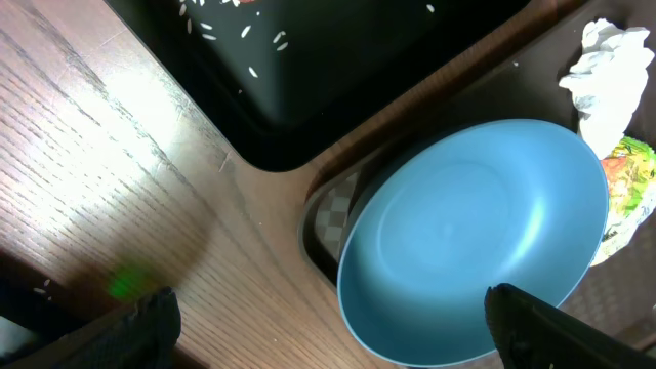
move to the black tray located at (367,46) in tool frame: 2.3 cm to the right, 5.9 cm up, 14.7 cm forward
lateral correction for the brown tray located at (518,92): right
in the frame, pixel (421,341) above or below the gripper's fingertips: below
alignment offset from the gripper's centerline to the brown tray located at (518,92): 13.4 cm to the right, 2.8 cm up
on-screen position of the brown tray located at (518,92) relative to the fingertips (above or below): above
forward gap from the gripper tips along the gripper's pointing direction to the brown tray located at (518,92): 17.0 cm
